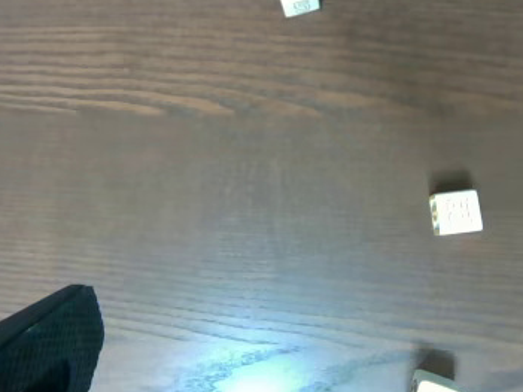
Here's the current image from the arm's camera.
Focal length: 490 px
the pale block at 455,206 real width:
34 millimeters
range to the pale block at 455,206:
350 millimeters
